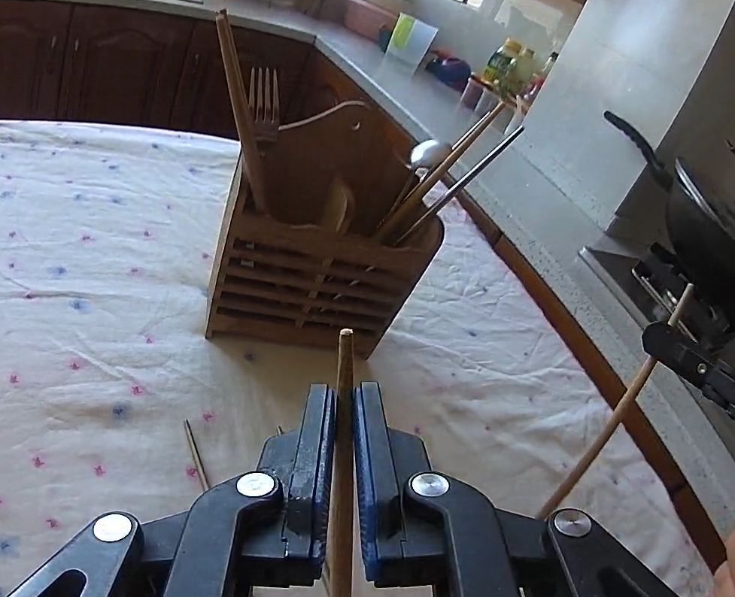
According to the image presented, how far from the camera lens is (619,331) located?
527mm

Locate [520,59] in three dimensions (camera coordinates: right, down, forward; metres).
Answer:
(0.465, -0.700, 1.192)

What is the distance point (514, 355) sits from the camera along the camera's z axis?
0.496 m

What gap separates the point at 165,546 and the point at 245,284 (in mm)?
266

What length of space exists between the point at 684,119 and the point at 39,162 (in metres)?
1.038

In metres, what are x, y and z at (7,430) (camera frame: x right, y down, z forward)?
(-0.216, 0.084, 0.211)

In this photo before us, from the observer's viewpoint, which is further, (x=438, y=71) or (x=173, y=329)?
(x=438, y=71)

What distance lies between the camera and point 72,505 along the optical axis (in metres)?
0.204

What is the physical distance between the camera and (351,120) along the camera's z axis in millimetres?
318

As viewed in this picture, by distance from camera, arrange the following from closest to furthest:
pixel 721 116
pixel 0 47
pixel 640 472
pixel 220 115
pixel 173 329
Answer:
pixel 173 329 → pixel 640 472 → pixel 721 116 → pixel 0 47 → pixel 220 115

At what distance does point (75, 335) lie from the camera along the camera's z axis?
11.19 inches

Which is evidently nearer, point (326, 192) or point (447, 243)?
point (326, 192)

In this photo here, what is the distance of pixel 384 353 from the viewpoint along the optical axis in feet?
1.359

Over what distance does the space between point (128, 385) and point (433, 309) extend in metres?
0.320

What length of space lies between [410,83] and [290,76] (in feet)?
1.280

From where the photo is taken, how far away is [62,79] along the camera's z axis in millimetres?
978

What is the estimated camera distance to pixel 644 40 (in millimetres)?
719

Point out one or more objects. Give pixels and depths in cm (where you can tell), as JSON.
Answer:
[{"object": "black wok", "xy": [722, 245], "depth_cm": 52.8}, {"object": "wooden chopstick", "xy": [340, 538]}, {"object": "wooden utensil holder", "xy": [320, 279], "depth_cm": 32.6}]
